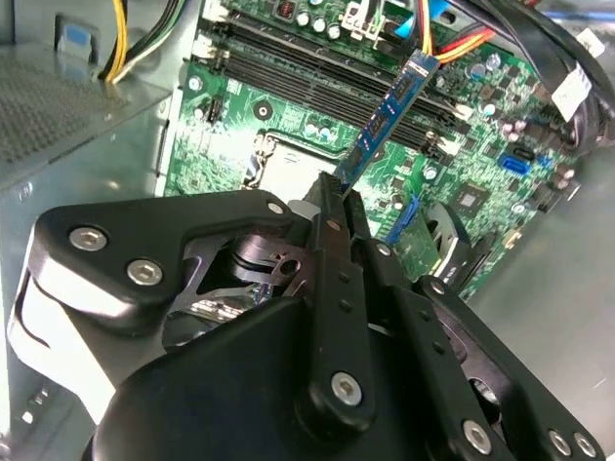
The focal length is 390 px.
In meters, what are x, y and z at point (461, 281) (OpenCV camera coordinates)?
(0.111, 0.037, 0.280)

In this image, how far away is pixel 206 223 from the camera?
0.094 m

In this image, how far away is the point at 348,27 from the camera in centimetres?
19.1

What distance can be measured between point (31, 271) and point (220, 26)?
0.567 ft

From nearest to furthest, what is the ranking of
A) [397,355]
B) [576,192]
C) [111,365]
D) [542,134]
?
[111,365]
[397,355]
[542,134]
[576,192]

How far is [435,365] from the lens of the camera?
0.080m

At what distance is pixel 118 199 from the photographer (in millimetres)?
218

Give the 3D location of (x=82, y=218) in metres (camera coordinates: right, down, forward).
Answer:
(-0.045, -0.002, 0.076)

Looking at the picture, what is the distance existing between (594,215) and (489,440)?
206 mm

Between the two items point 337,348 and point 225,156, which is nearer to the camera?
point 337,348

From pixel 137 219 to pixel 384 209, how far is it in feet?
0.673

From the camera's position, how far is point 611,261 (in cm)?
20.1

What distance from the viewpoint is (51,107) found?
0.173 meters

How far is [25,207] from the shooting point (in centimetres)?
13.2

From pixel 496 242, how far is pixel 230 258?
222mm

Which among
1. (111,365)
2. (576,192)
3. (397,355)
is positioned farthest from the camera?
(576,192)

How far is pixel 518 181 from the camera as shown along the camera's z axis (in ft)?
0.817

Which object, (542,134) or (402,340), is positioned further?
(542,134)

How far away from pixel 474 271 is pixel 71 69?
29.0cm

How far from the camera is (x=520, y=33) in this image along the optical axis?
14.7 cm

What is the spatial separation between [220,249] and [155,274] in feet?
0.130

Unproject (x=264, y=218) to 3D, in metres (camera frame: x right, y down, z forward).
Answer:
(-0.012, -0.003, 0.110)

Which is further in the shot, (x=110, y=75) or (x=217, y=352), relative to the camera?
(x=110, y=75)
